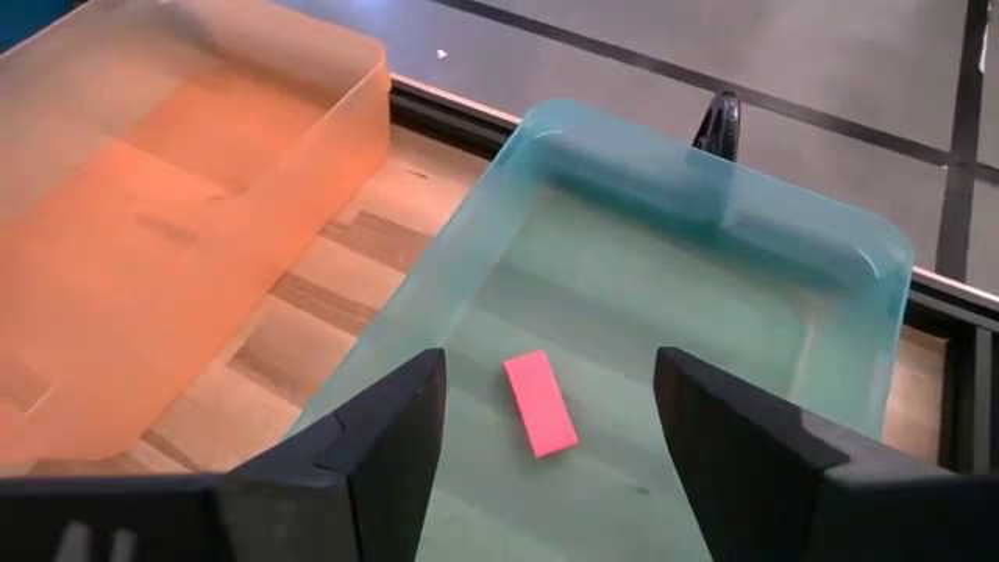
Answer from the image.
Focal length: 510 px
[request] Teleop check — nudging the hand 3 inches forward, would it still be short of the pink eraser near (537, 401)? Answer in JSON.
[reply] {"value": true}
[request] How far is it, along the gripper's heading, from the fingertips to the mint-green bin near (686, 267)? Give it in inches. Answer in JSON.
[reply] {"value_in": 7.0}
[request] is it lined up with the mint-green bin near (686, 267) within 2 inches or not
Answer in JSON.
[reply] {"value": false}
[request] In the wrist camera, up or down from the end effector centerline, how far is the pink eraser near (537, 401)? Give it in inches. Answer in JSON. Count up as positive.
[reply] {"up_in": -3.3}
